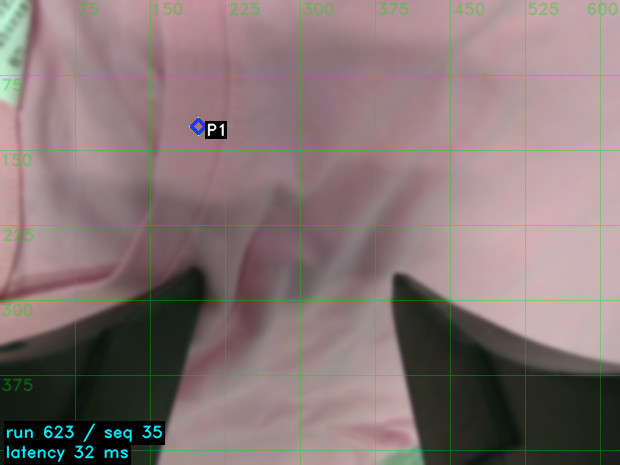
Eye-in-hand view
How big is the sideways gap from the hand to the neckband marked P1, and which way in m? 0.031 left
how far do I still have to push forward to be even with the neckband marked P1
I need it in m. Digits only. 0.027
